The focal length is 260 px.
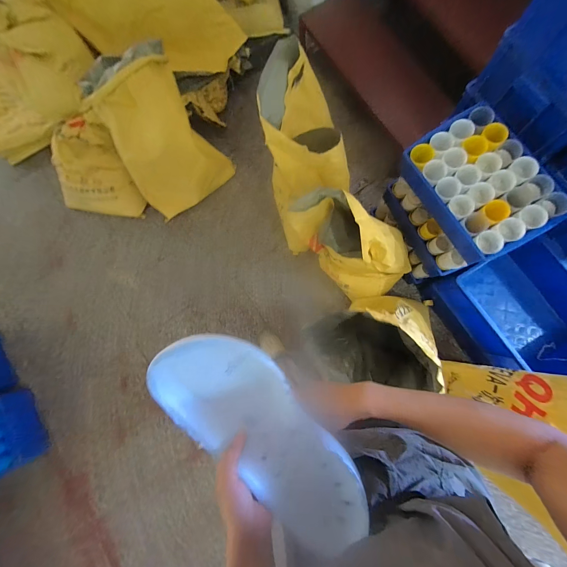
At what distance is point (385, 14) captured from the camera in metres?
1.374

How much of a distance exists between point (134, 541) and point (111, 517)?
0.539 ft

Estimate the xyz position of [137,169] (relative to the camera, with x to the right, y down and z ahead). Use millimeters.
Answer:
(-699, -549, 1249)

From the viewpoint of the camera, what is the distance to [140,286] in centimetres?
138.0

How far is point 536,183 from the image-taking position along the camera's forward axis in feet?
2.379

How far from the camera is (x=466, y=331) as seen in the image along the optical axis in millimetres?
1037

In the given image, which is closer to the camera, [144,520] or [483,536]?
[483,536]

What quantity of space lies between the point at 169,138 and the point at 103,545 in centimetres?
200.8

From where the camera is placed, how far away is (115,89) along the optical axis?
3.333 ft

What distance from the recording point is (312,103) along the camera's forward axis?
30.99 inches

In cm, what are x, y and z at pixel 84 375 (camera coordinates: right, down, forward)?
(-103.0, 47.9, 134.9)

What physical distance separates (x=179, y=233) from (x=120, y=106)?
575 millimetres

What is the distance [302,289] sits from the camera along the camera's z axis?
1.282 meters

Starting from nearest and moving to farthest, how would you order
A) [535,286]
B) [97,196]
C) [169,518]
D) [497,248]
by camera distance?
[497,248], [535,286], [169,518], [97,196]

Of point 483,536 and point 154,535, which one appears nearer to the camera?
point 483,536

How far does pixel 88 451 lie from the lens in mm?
1288

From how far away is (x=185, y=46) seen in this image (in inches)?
52.14

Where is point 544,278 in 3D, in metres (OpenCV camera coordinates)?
(0.960, -0.020, 0.958)

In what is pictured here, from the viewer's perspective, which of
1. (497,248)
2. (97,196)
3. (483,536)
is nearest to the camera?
(483,536)

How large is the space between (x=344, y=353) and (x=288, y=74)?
87.2 cm

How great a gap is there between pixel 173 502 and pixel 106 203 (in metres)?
1.544

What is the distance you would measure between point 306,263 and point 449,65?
123.1 cm

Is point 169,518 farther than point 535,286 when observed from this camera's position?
Yes
